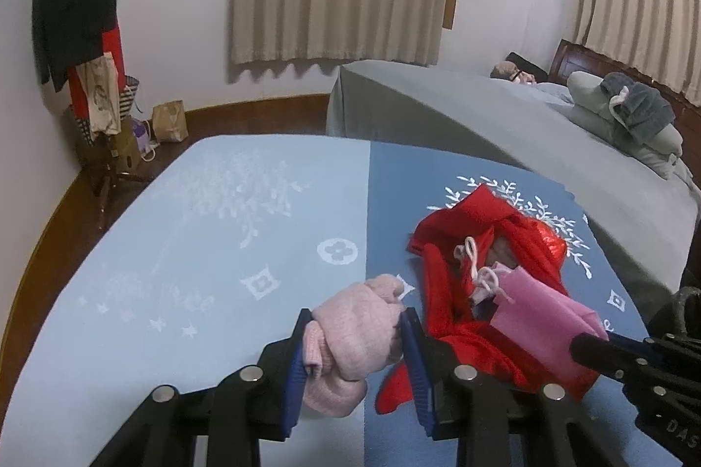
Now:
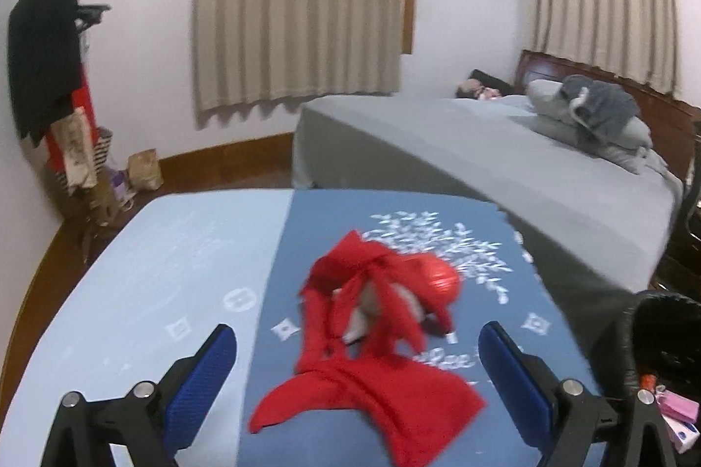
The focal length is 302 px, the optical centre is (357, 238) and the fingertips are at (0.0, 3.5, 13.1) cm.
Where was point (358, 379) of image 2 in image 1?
[499, 344]
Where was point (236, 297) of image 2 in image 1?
[333, 248]
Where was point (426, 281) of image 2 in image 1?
[545, 245]
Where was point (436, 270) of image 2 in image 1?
[549, 236]
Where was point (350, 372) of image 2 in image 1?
[489, 336]
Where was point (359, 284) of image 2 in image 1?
[491, 241]
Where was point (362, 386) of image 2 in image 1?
[503, 352]
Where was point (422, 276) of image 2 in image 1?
[542, 239]
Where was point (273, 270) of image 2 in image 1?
[370, 220]
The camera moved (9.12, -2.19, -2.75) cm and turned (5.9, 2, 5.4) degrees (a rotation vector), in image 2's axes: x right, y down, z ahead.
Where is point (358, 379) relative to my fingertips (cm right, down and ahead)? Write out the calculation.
Match in image 1: (499, 344)
Lens distortion: too large to triangulate
Depth ≈ 19.0 cm
Right of the camera ≈ 0.1 cm
Down from the camera ≈ 9.6 cm
From the fingertips = (right, down, depth) − fingertips = (0.1, 9.6, 19.0) − (0.0, 3.5, 13.1) = (0.1, 6.1, 5.9) cm
Between the fingers? no
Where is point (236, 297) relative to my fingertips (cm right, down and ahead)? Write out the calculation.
Match in image 1: (333, 248)
Lens distortion: too large to triangulate
Depth ≈ 27.4 cm
Right of the camera ≈ -11.8 cm
Down from the camera ≈ 5.8 cm
From the fingertips = (right, down, depth) − fingertips = (-11.8, 5.8, 27.4) − (0.0, 3.5, 13.1) = (-11.8, 2.3, 14.3) cm
Between the fingers? no
